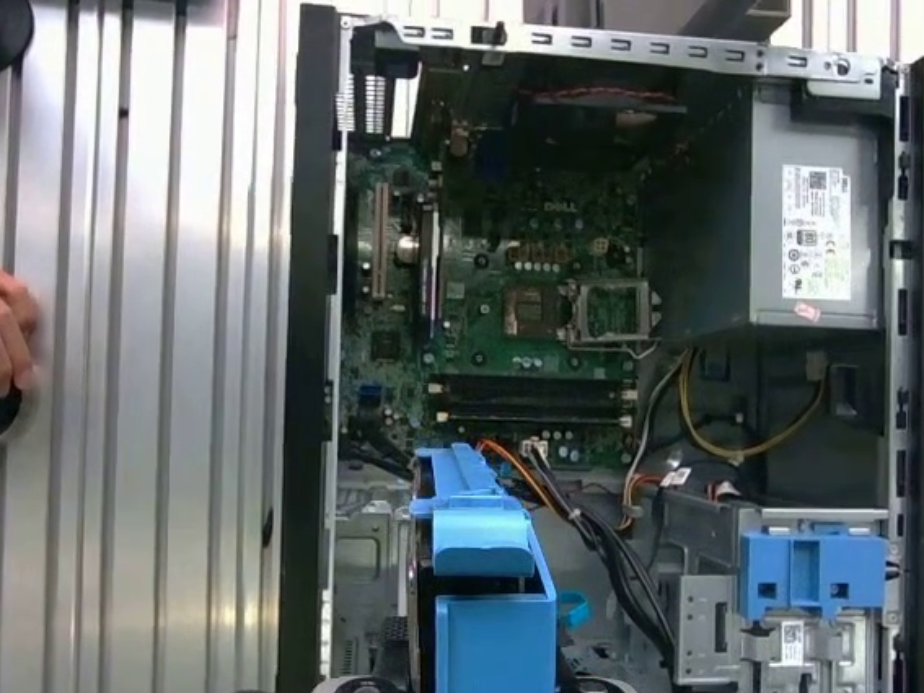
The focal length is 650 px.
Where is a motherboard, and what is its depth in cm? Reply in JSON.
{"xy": [501, 308], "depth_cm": 49.8}
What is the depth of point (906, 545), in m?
0.364
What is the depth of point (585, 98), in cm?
35.9
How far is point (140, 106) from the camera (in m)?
0.498
